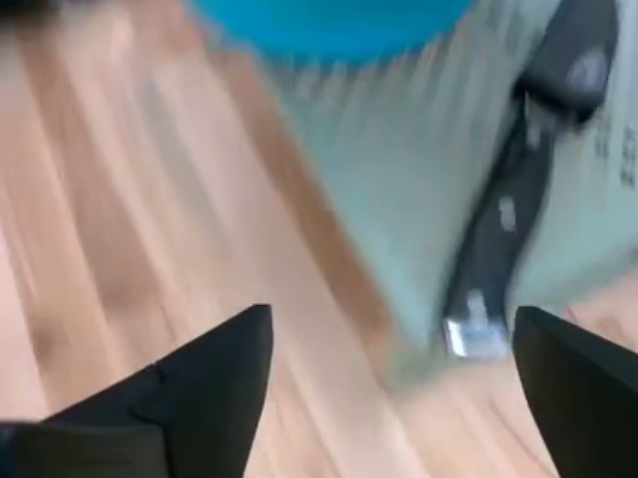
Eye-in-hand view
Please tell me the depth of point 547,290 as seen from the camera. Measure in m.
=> Around 0.16 metres.
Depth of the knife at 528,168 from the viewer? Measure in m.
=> Around 0.18 metres.
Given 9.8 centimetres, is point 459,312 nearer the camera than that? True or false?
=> False.
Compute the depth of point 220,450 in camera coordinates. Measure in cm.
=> Around 8 centimetres.
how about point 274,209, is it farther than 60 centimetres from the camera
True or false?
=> False.
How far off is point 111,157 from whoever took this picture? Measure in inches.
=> Around 14 inches.
